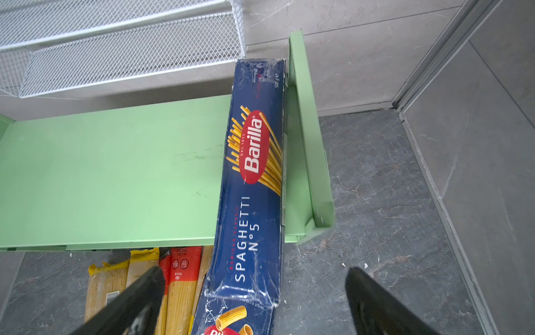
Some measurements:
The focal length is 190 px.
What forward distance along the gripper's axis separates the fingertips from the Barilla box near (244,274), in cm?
approximately 4.7 cm
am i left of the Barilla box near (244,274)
no
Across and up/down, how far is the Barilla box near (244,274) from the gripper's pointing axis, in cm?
left 1.3 cm / down 6.4 cm
